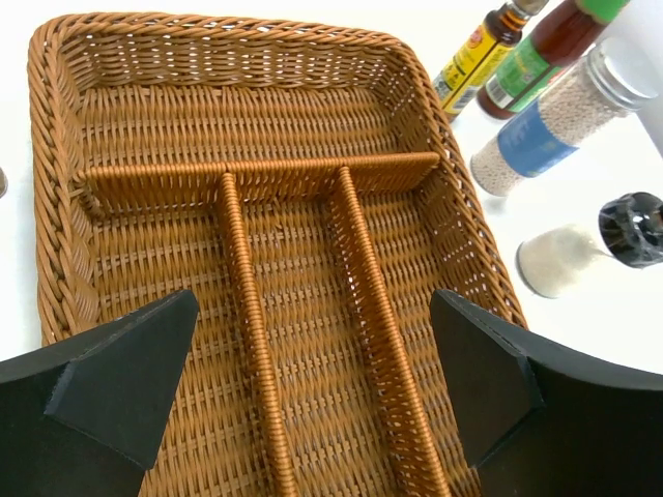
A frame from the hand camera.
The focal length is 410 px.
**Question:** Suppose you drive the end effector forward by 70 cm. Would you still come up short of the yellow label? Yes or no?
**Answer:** No

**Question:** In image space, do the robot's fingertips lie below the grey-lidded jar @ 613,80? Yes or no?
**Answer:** Yes.

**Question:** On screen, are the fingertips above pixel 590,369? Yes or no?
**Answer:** Yes.

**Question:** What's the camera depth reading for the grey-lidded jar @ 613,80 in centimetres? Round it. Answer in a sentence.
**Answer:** It's 28 cm away.

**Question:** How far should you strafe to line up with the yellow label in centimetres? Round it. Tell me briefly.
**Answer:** Roughly 14 cm to the right for the yellow label.

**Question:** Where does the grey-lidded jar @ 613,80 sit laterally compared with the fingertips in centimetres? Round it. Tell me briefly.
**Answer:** 21 cm to the right, roughly.

